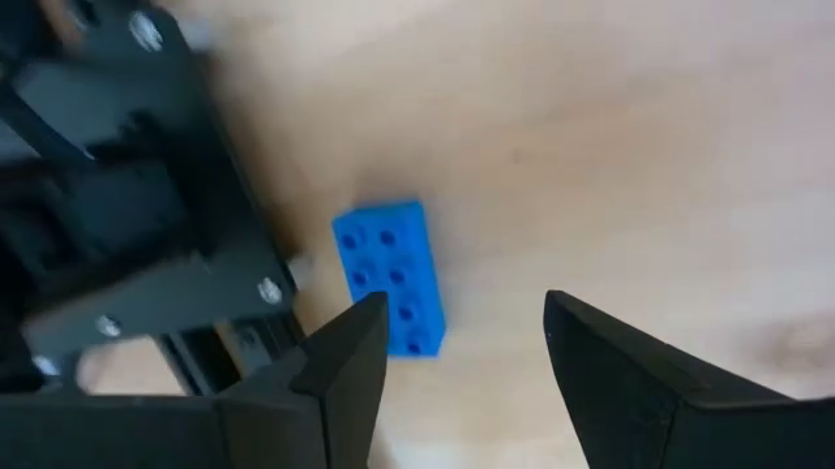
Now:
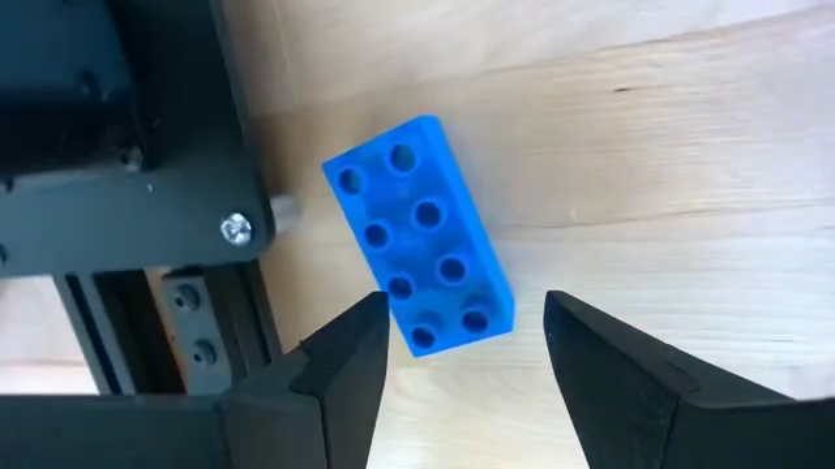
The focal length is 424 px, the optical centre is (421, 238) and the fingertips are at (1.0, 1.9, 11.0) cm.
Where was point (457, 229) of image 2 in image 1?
[412, 287]
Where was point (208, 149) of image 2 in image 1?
[242, 247]
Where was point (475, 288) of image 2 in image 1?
[417, 326]
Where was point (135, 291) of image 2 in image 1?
[210, 340]
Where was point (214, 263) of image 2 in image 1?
[259, 319]
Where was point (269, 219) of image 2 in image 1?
[289, 278]
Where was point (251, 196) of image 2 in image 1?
[273, 266]
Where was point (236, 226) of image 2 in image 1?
[268, 286]
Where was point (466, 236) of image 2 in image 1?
[416, 292]
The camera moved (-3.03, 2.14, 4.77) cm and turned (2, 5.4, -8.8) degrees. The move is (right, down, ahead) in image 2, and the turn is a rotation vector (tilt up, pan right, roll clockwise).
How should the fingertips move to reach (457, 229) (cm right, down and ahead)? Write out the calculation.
Same point in image 1: (412, 287)
Lens distortion: small
With the camera's turn undone = (412, 287) rotated by (-2, -5.4, 8.8) degrees = (363, 297)
Disparity in x = 363 − 457 = -94 px
Pixels from centre = 363 − 421 = -58 px
Depth = (focal length × move right − pixels from centre × move ahead) ÷ disparity = (424 × (-3.03) − (-58) × 4.77) ÷ (-94) = (-1284.72 − (-276.66)) ÷ (-94) = -1008.06 ÷ (-94) = 10.7 cm
Right of the camera = (x − centre x) × depth ÷ focal length = (457 − 421) × 10.7 ÷ 424 = 0.9 cm
Down from the camera = (y − centre y) × depth ÷ focal length = (229 − 238) × 10.7 ÷ 424 = -0.2 cm
From the fingertips = (right, down, depth) − fingertips = (0.9, -0.2, 10.7) − (1.0, 1.9, 11.0) = (-0.1, -2.1, -0.3) cm
Between the fingers? no
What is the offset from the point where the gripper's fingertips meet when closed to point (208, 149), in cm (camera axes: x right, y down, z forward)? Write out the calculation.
Same point in image 1: (242, 247)
Lens distortion: small
With the camera's turn undone = (242, 247) rotated by (-2, -5.4, 8.8) degrees = (193, 231)
Disparity in y = 231 − 149 = 82 px
Pixels from centre = 231 − 238 = -7 px
Depth = (focal length × move down − pixels from centre × move ahead) ÷ disparity = (424 × 2.14 − (-7) × 4.77) ÷ 82 = (907.36 − (-33.39)) ÷ 82 = 940.75 ÷ 82 = 11.5 cm
Right of the camera ≈ -5.9 cm
Down from the camera ≈ -2.5 cm
From the fingertips = (right, down, depth) − fingertips = (-5.9, -2.5, 11.5) − (1.0, 1.9, 11.0) = (-6.9, -4.4, 0.5) cm
Between the fingers? no
